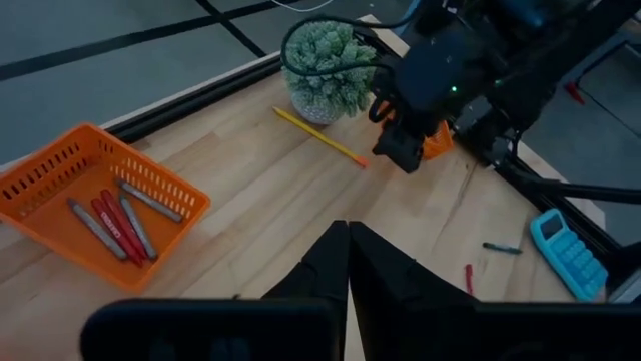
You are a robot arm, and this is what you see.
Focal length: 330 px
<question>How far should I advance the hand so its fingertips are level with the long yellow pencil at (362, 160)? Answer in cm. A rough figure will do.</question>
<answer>42 centimeters</answer>
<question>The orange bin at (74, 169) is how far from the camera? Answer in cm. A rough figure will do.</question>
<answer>34 centimeters</answer>
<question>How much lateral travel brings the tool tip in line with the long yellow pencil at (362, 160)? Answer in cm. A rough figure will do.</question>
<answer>right 5 centimeters</answer>
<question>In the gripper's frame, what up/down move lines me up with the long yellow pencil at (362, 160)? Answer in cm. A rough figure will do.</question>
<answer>down 9 centimeters</answer>
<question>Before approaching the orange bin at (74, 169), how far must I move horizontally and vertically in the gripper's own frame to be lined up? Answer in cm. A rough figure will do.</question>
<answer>left 27 centimeters, then down 5 centimeters</answer>
